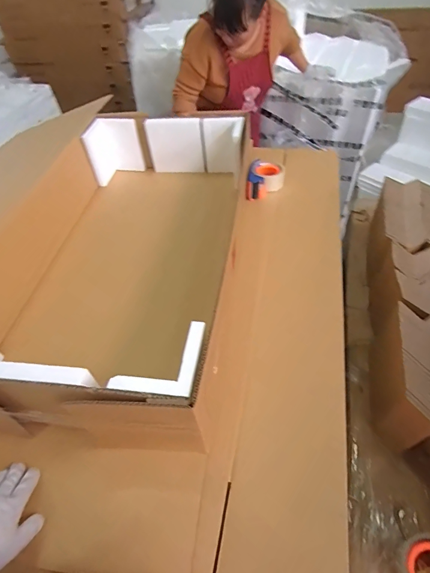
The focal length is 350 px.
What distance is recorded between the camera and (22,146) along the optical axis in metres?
1.293

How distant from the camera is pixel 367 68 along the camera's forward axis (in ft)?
5.817

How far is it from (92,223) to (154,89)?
1.297m

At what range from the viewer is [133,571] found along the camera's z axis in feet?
1.617

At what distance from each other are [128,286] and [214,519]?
0.477 m

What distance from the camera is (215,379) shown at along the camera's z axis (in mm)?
639

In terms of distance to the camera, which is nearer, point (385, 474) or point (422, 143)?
point (385, 474)

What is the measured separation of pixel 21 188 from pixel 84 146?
280 mm

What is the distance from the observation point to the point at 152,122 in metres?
1.047

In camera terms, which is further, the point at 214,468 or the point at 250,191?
the point at 250,191

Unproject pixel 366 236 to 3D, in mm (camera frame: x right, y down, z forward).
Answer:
(442, -145, 1032)

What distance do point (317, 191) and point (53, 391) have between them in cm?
91.7

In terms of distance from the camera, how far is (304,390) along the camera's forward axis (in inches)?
25.21

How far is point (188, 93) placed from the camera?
1.374 metres

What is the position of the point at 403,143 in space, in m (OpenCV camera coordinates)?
(1.056, -0.803, 1.976)

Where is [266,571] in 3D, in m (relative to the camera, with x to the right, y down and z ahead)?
(0.072, 0.394, 0.487)

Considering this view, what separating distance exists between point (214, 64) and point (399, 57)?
3.798 ft

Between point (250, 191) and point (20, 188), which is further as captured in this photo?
point (20, 188)

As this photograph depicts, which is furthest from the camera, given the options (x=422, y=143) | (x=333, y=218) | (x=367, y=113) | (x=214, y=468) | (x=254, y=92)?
(x=422, y=143)

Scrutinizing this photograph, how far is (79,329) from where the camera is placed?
75.4 centimetres

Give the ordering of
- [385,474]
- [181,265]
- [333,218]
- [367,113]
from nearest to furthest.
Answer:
1. [385,474]
2. [181,265]
3. [333,218]
4. [367,113]

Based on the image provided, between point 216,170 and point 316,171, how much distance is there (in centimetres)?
32.6

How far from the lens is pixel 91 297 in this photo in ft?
2.544
